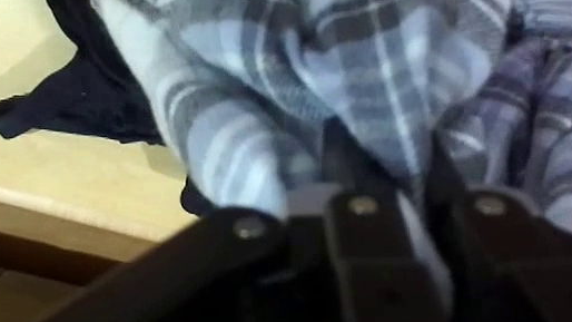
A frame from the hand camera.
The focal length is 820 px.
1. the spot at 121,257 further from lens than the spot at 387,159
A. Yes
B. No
A
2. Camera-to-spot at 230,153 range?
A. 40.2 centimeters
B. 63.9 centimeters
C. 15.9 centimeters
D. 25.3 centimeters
C
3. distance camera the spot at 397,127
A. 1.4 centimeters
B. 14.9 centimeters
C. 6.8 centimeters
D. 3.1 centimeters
B
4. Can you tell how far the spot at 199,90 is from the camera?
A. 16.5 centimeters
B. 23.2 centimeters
A
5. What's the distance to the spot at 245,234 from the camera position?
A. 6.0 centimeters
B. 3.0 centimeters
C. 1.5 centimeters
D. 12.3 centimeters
D
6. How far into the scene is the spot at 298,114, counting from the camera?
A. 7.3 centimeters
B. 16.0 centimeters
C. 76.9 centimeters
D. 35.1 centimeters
B
